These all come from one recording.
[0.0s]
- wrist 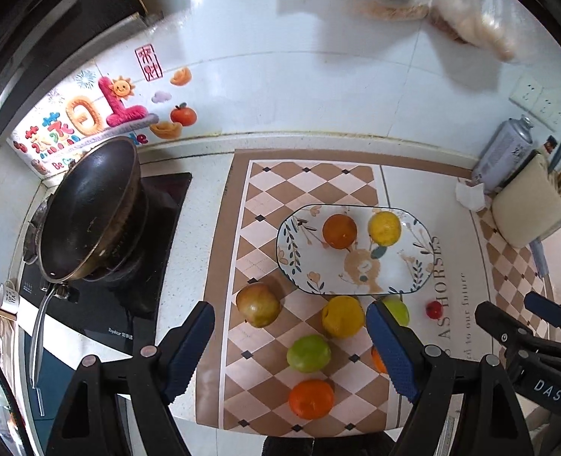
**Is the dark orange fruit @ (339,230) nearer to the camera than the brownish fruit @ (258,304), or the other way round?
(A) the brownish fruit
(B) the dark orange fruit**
A

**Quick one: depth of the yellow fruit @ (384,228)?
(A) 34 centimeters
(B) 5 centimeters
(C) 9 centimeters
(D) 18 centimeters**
A

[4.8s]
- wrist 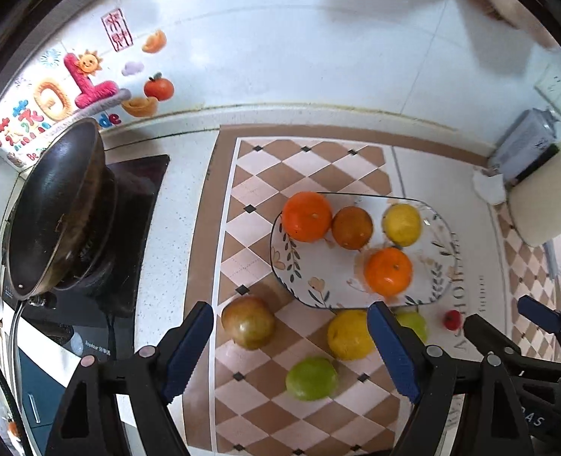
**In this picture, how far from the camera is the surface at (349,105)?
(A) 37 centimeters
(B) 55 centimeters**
A

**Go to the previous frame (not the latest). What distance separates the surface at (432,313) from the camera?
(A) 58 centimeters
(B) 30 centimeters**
B

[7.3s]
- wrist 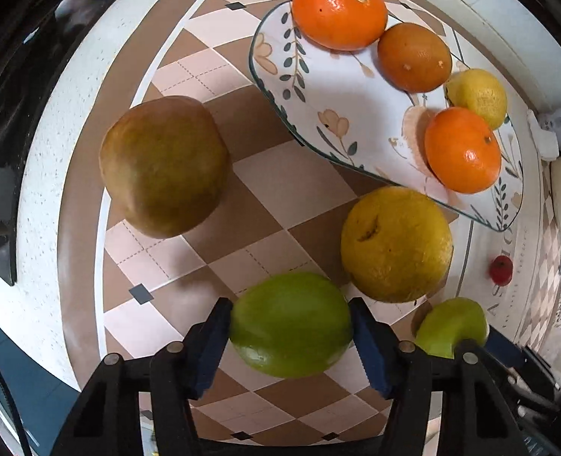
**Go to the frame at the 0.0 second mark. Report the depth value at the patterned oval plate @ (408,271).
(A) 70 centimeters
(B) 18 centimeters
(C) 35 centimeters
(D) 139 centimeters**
C

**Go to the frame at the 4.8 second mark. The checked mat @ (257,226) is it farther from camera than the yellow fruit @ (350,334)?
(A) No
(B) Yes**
B

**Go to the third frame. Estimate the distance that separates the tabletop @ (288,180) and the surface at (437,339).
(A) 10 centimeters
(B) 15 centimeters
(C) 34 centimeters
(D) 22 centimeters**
B

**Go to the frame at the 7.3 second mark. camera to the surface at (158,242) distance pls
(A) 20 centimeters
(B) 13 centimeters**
B

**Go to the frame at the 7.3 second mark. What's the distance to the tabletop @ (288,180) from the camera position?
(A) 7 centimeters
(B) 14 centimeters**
B

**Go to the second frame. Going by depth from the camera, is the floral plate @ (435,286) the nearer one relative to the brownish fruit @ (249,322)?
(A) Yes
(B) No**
B

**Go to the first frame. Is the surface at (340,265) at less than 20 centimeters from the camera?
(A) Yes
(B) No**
B

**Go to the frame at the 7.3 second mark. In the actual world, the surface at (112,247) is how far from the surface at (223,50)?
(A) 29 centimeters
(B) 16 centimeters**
B

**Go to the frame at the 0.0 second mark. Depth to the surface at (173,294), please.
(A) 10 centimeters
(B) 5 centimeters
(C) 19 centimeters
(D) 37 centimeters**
D

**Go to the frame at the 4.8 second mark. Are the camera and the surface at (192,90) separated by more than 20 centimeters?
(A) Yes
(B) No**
A

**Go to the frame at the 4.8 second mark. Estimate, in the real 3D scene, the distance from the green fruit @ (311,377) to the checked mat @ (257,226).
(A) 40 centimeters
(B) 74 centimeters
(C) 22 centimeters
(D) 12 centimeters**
C

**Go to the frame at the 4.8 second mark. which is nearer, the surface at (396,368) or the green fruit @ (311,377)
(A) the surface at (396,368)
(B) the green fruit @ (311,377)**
A

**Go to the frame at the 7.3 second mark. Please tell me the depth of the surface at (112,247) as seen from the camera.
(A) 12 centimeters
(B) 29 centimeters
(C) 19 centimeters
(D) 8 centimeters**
A

